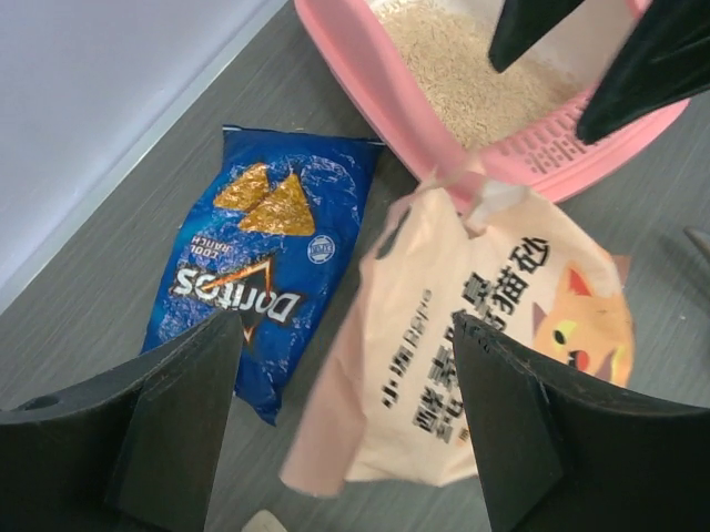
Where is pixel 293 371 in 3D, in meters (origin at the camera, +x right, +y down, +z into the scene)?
(-0.056, 0.093, 0.392)

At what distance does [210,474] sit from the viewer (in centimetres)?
11.8

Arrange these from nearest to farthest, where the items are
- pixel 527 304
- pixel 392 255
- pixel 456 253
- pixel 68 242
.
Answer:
pixel 392 255
pixel 456 253
pixel 527 304
pixel 68 242

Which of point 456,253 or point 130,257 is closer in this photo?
point 456,253

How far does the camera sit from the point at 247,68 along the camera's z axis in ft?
1.734

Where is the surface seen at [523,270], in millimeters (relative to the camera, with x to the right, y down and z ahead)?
(114, 2, 297)

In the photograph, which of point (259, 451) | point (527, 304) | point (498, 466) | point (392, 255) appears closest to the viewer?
point (498, 466)

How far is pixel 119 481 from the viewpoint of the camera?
0.237ft

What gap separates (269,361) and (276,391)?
26 millimetres

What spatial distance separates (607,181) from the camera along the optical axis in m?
0.459

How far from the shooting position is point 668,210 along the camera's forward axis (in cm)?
44.7

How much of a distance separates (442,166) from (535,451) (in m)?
0.318

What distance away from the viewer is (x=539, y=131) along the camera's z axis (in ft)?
1.272

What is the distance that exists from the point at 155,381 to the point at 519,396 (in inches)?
2.95

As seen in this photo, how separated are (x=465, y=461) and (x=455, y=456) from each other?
1.1 cm

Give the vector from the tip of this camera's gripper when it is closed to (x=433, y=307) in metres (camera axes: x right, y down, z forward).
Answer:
(0.047, 0.004, 0.100)

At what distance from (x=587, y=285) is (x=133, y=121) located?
514 millimetres

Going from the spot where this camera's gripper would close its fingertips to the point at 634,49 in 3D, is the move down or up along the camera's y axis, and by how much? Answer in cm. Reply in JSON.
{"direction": "up", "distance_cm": 10.1}

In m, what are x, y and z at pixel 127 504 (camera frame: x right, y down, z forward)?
(-0.040, 0.041, 0.075)

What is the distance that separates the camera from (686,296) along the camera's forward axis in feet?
1.393

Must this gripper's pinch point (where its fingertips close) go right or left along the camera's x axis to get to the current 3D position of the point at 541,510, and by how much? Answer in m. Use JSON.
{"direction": "right", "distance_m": 0.039}

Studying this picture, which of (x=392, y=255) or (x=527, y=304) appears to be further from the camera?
(x=527, y=304)

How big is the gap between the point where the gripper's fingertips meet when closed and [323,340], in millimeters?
297

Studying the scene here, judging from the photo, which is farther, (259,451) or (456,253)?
(259,451)

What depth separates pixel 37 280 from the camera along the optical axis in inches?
18.85

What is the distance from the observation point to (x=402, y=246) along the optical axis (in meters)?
0.226

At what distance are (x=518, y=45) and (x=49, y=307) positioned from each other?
20.09 inches
